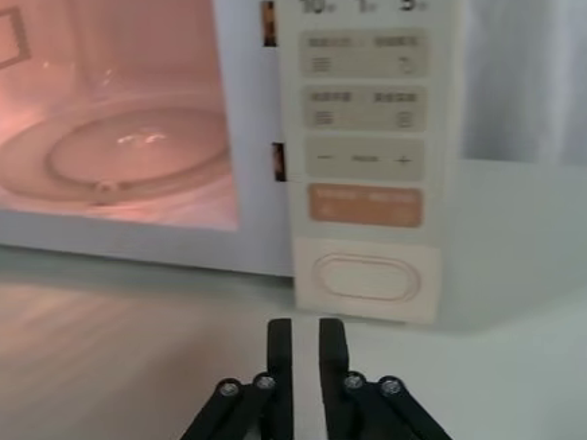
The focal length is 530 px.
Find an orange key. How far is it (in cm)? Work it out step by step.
Position in the image: (364, 206)
Endpoints: (309, 200), (423, 209)
Apparent size = √((423 − 309)² + (209 − 200)²) = 114 px
Real size ≈ 5.8 cm
Distance = focal length × real size ÷ apparent size = 530 × 5.8 ÷ 114 = 27.0 cm
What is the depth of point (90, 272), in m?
0.382
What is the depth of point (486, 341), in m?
0.300
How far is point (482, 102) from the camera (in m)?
0.570
